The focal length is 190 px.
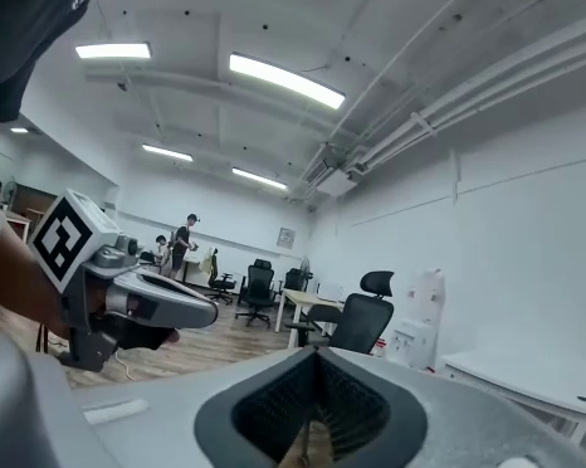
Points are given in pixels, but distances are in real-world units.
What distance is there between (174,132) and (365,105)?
3.925 meters

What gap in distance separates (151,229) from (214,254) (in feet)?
7.004

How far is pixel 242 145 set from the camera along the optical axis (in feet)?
12.789

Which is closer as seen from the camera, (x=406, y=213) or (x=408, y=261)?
(x=408, y=261)

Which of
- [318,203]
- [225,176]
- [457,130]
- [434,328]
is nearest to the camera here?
[434,328]

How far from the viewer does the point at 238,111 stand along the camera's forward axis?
2.949m

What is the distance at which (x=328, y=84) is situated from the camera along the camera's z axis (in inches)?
85.90

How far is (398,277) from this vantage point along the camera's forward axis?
6.225 ft

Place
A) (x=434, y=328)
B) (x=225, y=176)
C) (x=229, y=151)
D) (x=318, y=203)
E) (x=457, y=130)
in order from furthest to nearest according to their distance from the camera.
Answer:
(x=318, y=203), (x=225, y=176), (x=229, y=151), (x=457, y=130), (x=434, y=328)

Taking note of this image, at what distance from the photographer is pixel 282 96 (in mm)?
2440

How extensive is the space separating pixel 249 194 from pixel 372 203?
3.389m

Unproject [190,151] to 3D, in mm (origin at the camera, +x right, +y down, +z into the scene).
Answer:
(-2374, -1921, 4072)

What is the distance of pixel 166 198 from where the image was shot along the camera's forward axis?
463.2cm

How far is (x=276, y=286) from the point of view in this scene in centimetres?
487.6

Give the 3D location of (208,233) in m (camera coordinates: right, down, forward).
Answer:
(-2.192, -0.044, 4.774)

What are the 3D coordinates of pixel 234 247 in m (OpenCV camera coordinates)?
(-1.529, 0.327, 4.891)

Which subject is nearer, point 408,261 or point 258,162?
point 408,261

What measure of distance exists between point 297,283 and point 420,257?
3.230 metres

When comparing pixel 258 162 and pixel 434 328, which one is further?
pixel 258 162

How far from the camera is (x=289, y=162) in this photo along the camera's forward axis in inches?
162.36

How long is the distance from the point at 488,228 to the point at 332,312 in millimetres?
1665

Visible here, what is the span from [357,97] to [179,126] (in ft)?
11.649

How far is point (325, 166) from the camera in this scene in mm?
3061
